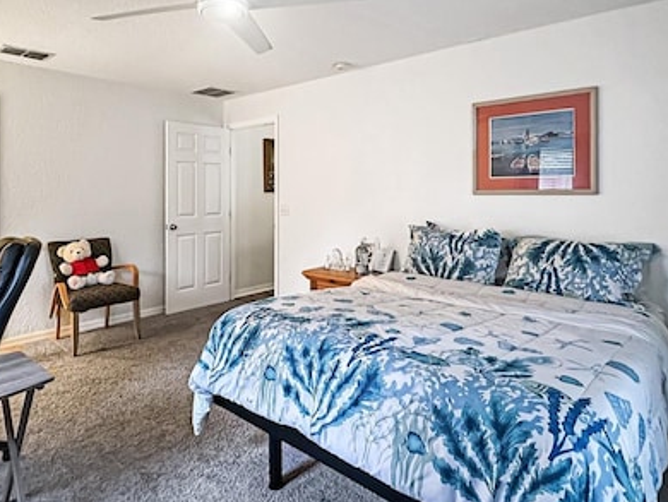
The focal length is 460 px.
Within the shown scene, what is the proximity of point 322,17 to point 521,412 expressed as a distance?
2.49 metres

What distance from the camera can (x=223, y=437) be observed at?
2.66 m

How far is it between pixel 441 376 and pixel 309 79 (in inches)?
141

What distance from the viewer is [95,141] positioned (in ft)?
14.0

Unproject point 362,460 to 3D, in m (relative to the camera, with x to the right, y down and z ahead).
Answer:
(0.09, 0.71, 1.71)

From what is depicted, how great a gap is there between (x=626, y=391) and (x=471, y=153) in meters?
2.28

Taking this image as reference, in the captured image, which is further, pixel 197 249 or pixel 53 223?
pixel 197 249

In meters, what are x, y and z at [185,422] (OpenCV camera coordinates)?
(-0.89, 0.99, 2.80)

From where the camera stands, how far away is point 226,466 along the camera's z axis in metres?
2.39

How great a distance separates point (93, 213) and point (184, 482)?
3.07 metres

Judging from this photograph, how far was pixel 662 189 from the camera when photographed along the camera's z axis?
2.86 metres

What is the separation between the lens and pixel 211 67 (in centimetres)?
387

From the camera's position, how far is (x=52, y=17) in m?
2.64

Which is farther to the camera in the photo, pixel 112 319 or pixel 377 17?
pixel 112 319

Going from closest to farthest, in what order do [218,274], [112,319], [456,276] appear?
[456,276]
[112,319]
[218,274]

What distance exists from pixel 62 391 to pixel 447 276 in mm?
2744

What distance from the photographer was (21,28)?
9.18ft

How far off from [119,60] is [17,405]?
8.81 feet

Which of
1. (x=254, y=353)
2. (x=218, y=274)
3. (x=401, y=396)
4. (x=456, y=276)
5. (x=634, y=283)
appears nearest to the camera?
(x=401, y=396)

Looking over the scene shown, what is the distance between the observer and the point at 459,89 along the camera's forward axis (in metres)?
3.55

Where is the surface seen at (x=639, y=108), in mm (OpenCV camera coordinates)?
(1881, -902, 2869)

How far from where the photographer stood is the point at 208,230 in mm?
5308
